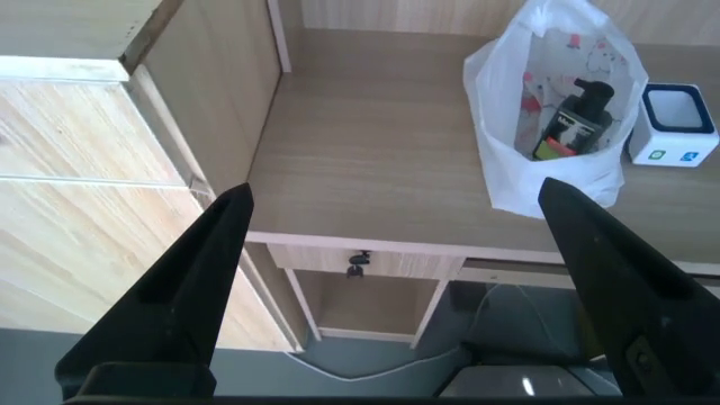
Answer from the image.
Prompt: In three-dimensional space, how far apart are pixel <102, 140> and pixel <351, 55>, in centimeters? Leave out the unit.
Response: 46.3

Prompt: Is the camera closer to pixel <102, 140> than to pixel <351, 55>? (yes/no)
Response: yes

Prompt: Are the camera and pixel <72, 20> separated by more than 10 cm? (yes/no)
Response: yes

